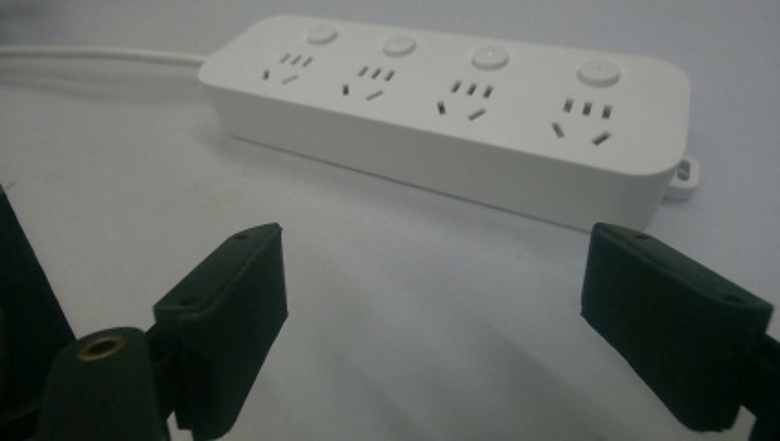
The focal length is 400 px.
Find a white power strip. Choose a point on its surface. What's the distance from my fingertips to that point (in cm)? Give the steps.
Where the fingertips would meet: pixel (420, 251), depth: about 11.2 cm
White power strip: pixel (534, 129), depth: about 13.4 cm
Forward = object depth - fingertip depth = 13.4 - 11.2 = 2.2 cm
Right of the fingertips: about 4.0 cm
Down from the fingertips: about -3.9 cm
Distance = sqrt(forward^2 + right^2 + down^2) = sqrt(2.2^2 + 4.0^2 + (-3.9)^2) = 6.0 cm
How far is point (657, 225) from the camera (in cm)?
14.3
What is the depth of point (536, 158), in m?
0.13
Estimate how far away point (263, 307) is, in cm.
8.2
